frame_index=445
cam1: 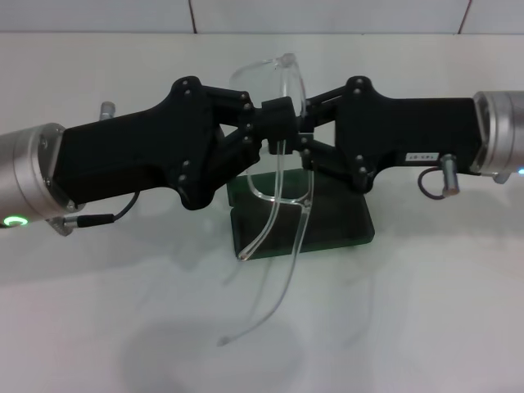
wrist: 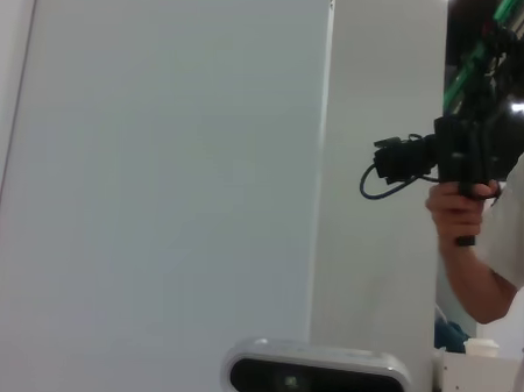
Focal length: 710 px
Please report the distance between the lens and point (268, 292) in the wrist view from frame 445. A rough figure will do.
83 cm
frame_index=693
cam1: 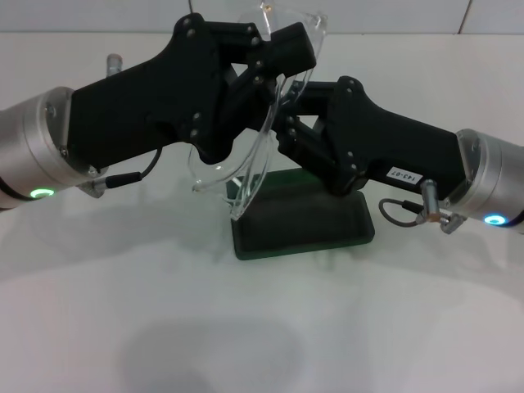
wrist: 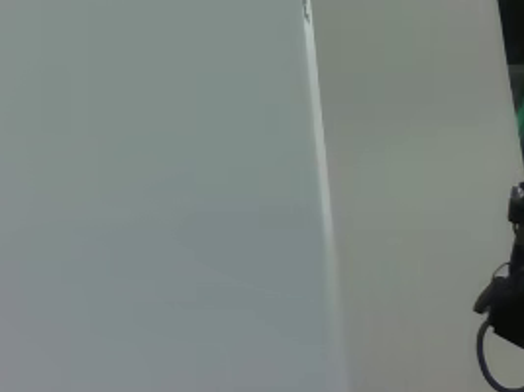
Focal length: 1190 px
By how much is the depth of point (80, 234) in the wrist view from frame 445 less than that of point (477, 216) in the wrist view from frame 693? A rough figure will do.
108 cm
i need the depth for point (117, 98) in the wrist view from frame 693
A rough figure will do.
92 cm
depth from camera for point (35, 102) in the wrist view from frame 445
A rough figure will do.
90 cm
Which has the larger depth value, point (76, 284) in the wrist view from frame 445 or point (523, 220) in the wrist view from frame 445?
point (523, 220) in the wrist view from frame 445
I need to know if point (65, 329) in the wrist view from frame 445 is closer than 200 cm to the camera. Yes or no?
yes
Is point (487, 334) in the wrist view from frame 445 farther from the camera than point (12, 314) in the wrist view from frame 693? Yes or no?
yes
